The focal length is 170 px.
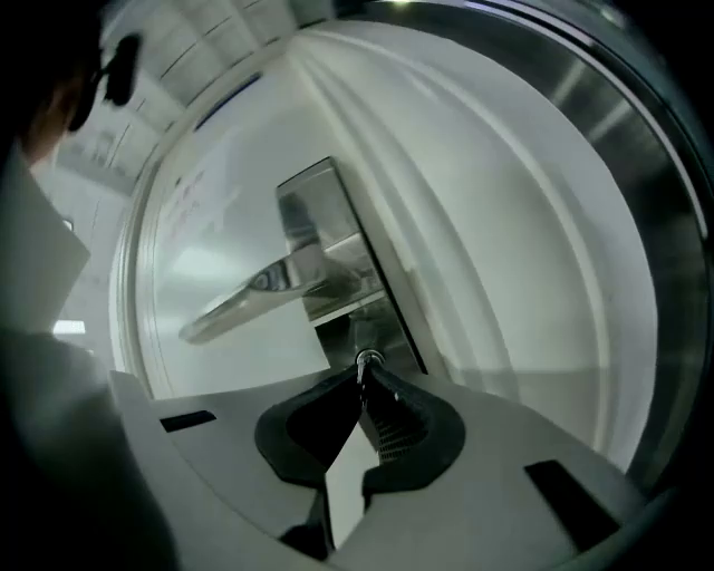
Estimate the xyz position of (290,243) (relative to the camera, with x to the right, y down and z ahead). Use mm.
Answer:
(-65, -37, 149)

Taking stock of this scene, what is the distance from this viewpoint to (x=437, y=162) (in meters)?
0.091

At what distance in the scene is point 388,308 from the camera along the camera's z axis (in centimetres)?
11.8

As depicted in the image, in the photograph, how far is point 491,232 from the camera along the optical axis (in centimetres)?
7.9

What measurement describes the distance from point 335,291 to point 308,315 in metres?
0.028

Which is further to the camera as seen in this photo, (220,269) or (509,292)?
(220,269)

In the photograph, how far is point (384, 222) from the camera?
0.132 m

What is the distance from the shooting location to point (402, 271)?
12.6 centimetres

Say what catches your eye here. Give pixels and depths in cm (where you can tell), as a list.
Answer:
- small silver metal key (363, 363)
- silver lever door handle (251, 296): 7.8 cm
- brushed steel rectangular lock plate (334, 251): 13.3 cm

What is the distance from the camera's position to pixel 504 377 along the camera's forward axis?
0.245ft

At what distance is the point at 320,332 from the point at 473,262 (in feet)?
0.379

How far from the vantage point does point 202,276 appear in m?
0.189

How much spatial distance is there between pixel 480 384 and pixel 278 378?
0.570 feet

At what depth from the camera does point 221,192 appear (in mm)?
199

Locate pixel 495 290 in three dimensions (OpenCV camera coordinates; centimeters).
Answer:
(7.6, 0.4, 7.9)

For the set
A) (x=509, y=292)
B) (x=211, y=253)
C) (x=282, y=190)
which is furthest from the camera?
(x=211, y=253)

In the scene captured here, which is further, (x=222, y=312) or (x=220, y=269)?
(x=220, y=269)

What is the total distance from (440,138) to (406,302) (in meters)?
0.121
